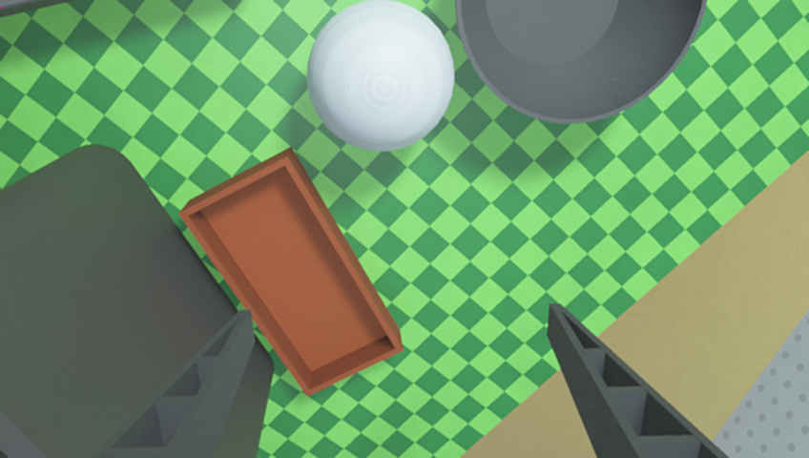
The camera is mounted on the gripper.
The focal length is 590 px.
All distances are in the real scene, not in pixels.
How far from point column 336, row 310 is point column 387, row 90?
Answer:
5 inches
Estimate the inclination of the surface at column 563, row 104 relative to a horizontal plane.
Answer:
68 deg
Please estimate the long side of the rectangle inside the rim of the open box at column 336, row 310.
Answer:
4 inches
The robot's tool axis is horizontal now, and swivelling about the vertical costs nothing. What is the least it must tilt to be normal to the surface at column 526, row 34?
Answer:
90 deg
